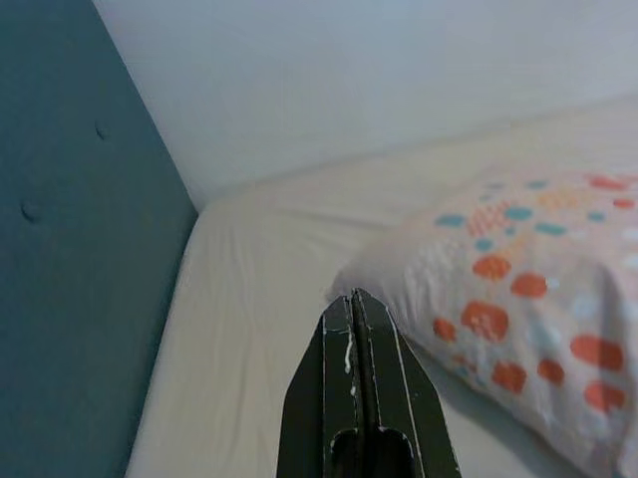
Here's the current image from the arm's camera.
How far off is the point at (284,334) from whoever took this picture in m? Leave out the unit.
0.571

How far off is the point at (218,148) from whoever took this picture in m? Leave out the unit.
0.879

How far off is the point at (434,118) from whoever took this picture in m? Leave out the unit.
0.914

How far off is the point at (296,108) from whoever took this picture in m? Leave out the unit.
0.856

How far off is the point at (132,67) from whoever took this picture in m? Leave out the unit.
0.769

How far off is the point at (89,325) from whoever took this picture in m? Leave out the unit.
0.463

